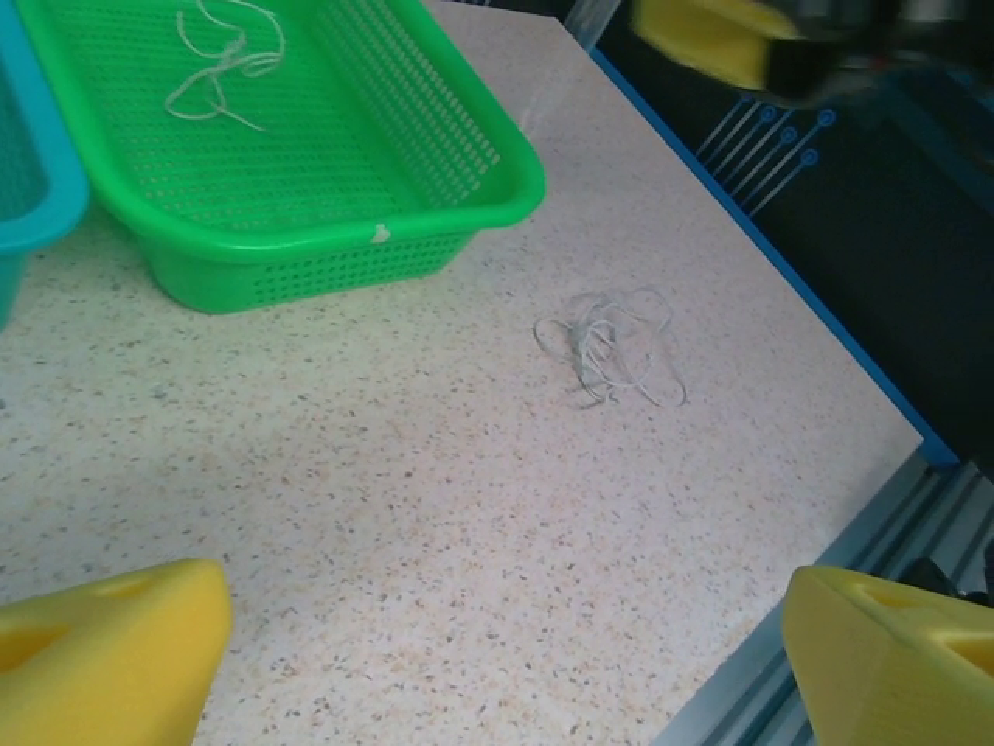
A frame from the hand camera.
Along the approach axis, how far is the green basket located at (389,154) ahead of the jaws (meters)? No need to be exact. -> 0.44 meters
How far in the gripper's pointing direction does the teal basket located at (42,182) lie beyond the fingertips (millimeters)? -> 168 millimeters
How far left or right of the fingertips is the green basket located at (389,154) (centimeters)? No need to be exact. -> Left: 10 centimeters
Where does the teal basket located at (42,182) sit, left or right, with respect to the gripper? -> Left
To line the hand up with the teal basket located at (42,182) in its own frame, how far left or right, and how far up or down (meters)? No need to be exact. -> Left: 0.18 meters, then up: 0.03 meters
